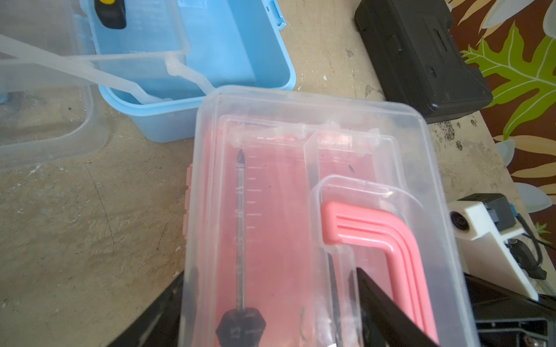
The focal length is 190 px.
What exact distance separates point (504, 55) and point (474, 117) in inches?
6.91

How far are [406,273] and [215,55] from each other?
0.915 feet

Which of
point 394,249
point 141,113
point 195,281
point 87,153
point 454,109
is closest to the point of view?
point 195,281

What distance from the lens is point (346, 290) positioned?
9.4 centimetres

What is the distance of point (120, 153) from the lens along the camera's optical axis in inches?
7.35

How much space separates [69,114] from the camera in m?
0.181

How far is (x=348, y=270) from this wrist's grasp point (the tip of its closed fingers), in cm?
3.7

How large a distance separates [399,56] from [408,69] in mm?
27

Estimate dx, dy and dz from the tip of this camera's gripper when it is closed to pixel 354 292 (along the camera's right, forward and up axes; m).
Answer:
(0.037, -0.004, -0.003)

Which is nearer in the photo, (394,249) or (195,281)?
(195,281)

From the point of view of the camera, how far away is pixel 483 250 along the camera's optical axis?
19.4 centimetres

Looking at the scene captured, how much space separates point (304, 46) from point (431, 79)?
0.654ft

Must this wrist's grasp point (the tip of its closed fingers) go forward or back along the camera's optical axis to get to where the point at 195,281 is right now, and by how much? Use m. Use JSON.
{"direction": "back", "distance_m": 0.017}

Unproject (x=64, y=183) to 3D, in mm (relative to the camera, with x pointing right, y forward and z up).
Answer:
(-183, 167, -10)

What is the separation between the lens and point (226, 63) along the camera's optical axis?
25.0 centimetres

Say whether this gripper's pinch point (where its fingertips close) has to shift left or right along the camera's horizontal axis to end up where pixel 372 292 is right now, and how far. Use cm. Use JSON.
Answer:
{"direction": "right", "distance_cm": 3.8}

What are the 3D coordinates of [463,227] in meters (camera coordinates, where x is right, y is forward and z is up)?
(0.197, 0.203, -0.055)

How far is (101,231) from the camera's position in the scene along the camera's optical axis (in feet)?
0.551

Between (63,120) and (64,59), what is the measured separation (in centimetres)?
11.3

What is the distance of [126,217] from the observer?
176 millimetres

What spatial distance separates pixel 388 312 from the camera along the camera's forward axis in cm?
6.7

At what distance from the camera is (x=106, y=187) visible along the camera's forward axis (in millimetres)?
177

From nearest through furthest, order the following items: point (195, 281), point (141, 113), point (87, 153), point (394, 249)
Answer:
point (195, 281) < point (394, 249) < point (141, 113) < point (87, 153)

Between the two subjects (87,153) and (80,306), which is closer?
(80,306)

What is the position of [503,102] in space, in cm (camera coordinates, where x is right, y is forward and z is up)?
(56.3, 48.0, 16.0)

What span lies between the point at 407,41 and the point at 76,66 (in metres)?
0.396

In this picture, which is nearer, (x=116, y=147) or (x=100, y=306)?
(x=100, y=306)
